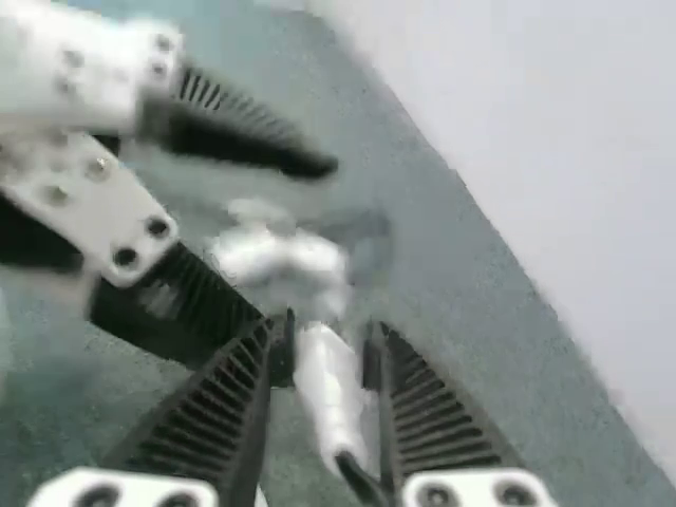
Question: Camera distance of the spot at pixel (605, 128) (inches)? Round it. Answer in JSON.
Answer: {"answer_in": 17}

Question: Check whether the distance from the camera to the spot at pixel (554, 290) exceeds 9 in. Answer in JSON.
Answer: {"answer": true}

Question: Distance of the spot at pixel (247, 268) from the lens (inches)? Round it. Answer in JSON.
Answer: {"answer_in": 14}

Question: what depth is the spot at pixel (311, 209) at
(in inches) Round it. Answer in JSON.
Answer: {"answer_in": 17}

Question: Range to the spot at pixel (268, 230) (inches)? Round it. Answer in JSON.
Answer: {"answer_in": 15}

Question: distance the spot at pixel (511, 418) and the spot at pixel (247, 268)
(in inches) Round it. Answer in JSON.
Answer: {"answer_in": 10}

Question: In this picture, how far from the camera is the spot at pixel (511, 418) (inches)? Round it. Answer in JSON.
Answer: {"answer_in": 16}

Question: depth of the spot at pixel (658, 338)
(in inches) Round it. Answer in JSON.
Answer: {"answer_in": 18}

